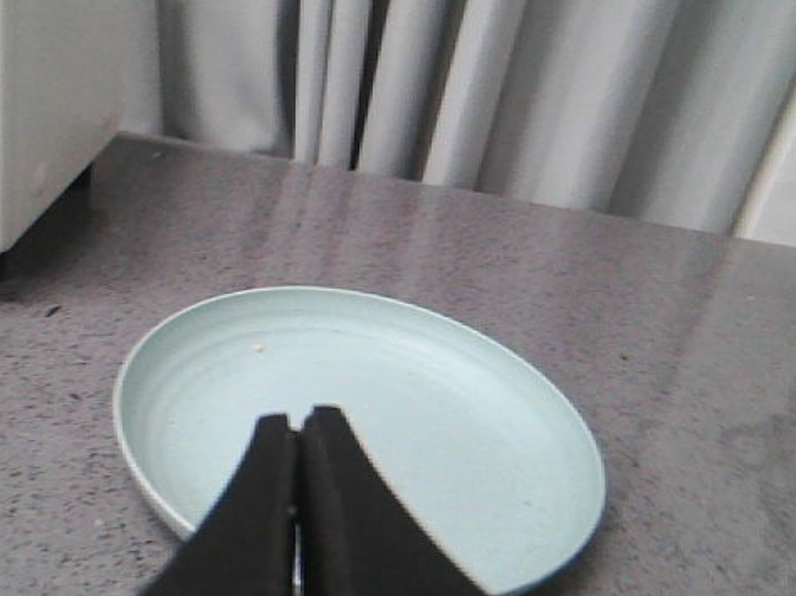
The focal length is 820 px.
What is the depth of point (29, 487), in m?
0.306
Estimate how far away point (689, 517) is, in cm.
35.2
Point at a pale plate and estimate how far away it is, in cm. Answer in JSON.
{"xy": [471, 433], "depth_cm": 37.1}
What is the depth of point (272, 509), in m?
0.086
